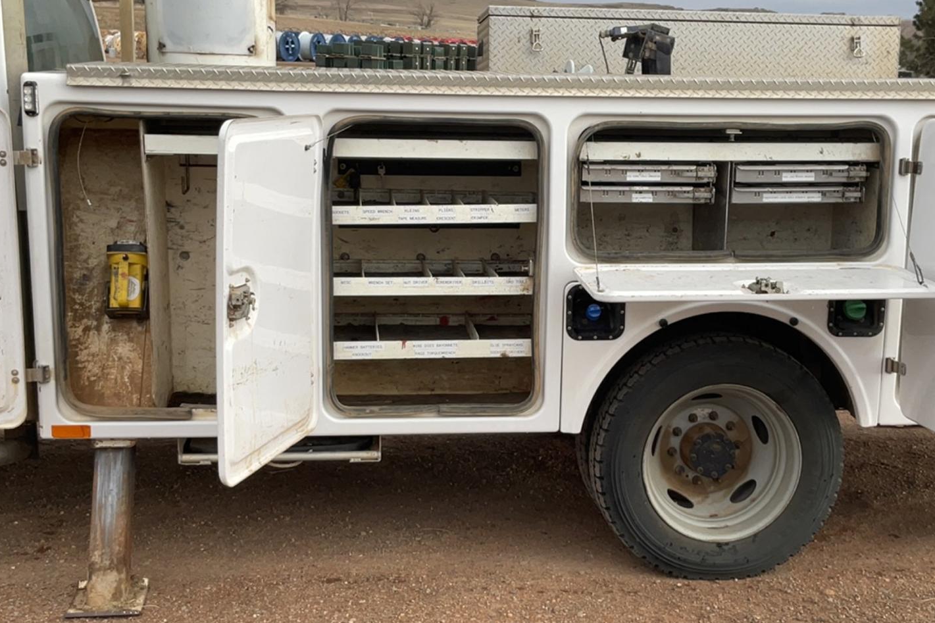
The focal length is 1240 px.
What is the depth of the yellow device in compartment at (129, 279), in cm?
448.4
